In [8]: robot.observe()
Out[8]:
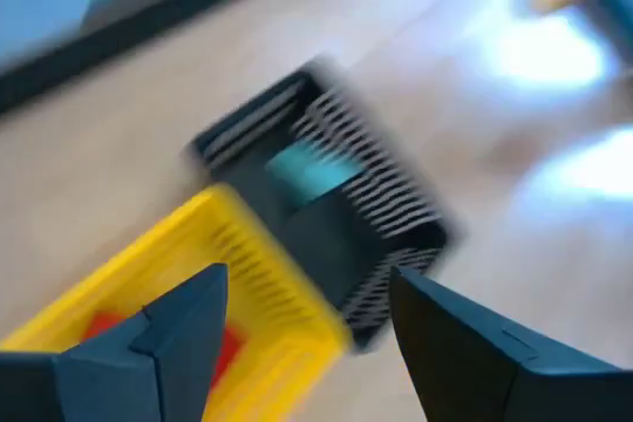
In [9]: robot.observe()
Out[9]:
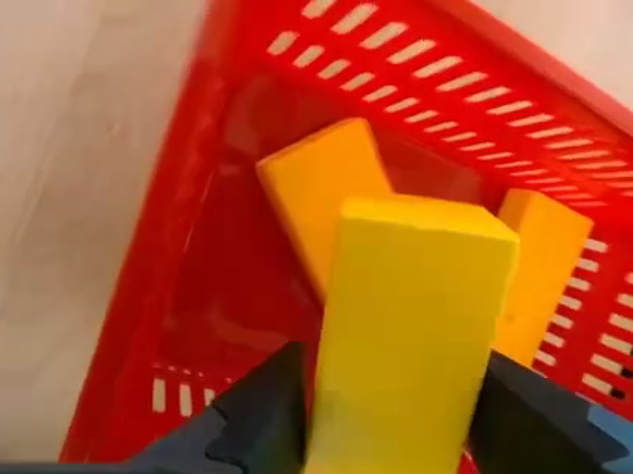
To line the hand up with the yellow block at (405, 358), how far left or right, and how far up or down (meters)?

Shift it 0.002 meters to the right and 0.015 meters up.

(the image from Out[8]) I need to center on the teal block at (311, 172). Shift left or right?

The teal block at (311, 172)? right.

